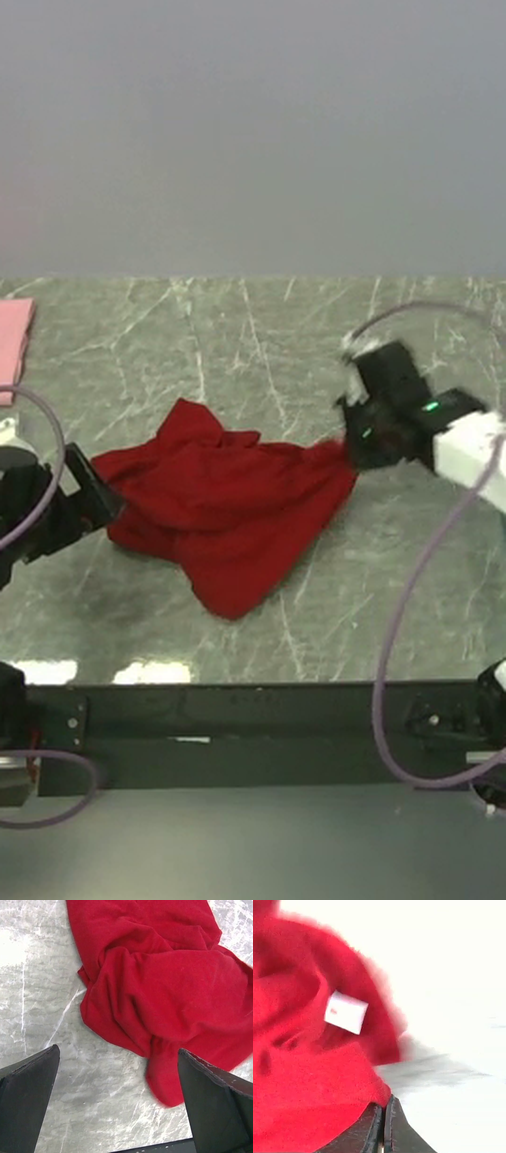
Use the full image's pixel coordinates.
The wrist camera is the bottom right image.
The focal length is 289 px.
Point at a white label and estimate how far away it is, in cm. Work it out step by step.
Position in the image: (346, 1012)
Edge pixels: (327, 1005), (363, 1019)
Size in pixels = √((363 - 327)² + (1019 - 1005)²) = 39 px
Physical size ≈ 2.9 cm
Distance = focal length · physical size / size in pixels = 289 · 2.9 / 39 = 21.5 cm
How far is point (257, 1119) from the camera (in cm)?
25.8
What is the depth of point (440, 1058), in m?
0.237
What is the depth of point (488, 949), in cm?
21.1
